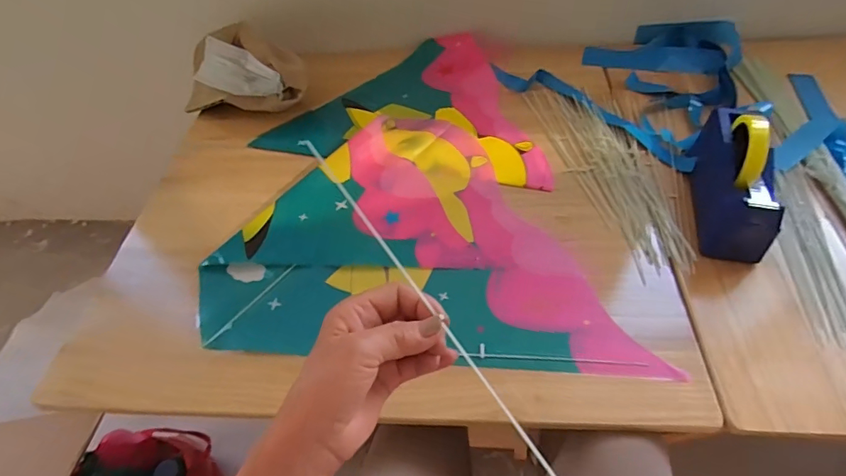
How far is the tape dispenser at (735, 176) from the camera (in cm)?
62.3
